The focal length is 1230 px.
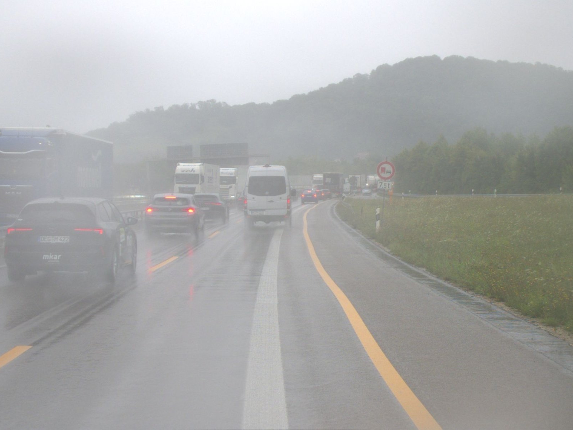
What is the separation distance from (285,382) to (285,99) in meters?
38.7

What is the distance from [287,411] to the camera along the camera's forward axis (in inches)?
336

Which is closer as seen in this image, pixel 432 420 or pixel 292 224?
pixel 432 420

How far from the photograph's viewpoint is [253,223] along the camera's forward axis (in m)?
48.5

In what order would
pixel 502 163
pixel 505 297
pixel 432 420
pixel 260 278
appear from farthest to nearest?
pixel 260 278 → pixel 502 163 → pixel 505 297 → pixel 432 420

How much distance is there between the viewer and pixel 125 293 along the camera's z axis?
1863 cm

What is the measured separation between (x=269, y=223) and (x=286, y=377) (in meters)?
38.2

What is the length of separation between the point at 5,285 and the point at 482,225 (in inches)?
1218

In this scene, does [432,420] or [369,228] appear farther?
[369,228]

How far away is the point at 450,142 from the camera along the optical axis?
1876 inches

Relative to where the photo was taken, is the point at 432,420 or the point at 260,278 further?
the point at 260,278

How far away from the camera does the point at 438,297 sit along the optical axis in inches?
1887

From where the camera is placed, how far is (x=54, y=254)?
18.8 m

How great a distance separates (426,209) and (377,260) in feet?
9.04

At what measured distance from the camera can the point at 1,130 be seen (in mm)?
48089

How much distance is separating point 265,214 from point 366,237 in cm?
463

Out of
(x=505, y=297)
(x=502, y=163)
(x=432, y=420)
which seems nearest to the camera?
(x=432, y=420)

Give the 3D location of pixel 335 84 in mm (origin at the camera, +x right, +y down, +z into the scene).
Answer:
(1918, -5063, 47954)

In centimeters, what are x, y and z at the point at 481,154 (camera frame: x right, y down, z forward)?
(756, -232, 4757)

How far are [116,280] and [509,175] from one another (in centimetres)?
3043

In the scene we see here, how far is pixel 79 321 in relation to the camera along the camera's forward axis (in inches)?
744

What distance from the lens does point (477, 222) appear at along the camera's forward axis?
47.7 metres

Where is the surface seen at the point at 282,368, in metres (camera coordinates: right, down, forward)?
(-0.04, 1.34, 10.78)
